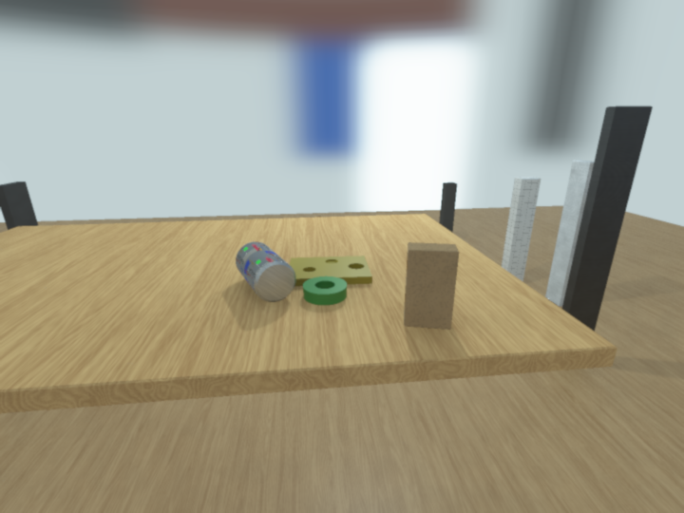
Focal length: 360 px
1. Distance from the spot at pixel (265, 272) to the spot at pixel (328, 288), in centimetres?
11
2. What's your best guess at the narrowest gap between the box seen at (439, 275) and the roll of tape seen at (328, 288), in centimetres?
10
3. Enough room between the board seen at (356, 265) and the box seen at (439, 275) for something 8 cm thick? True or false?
True
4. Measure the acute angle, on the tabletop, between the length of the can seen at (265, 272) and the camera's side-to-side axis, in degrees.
61
